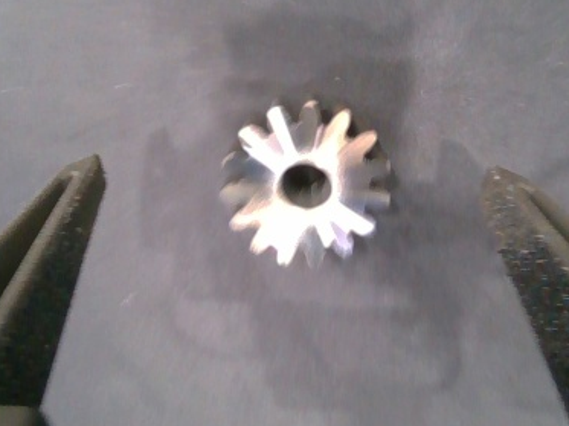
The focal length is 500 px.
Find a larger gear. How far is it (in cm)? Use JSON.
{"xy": [301, 191], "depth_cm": 15.8}
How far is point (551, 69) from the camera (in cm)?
16.5
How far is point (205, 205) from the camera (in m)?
0.19
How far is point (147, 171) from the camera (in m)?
0.19
